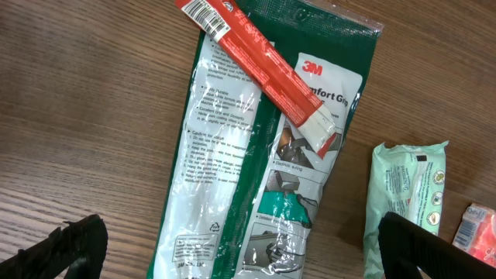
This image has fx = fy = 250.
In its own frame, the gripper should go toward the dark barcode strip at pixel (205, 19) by 2.8 cm to the left and 7.0 cm up.
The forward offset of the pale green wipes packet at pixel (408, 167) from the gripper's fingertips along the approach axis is 10.5 cm.
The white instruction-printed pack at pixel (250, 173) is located 10.5 cm from the end effector's fingertips.
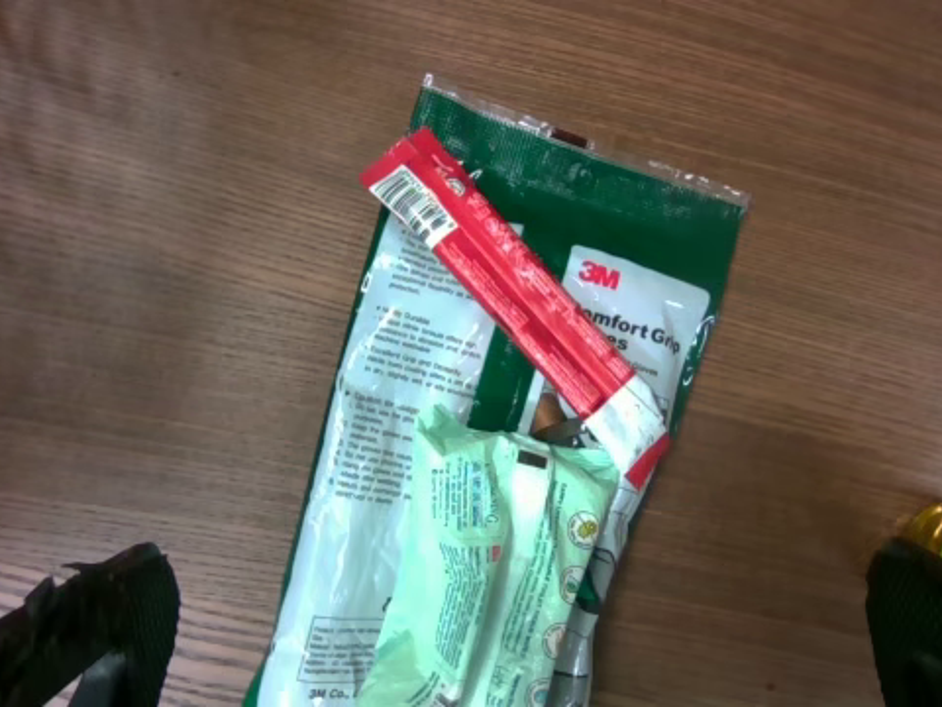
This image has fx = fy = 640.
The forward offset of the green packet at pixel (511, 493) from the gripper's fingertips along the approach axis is 10.5 cm.
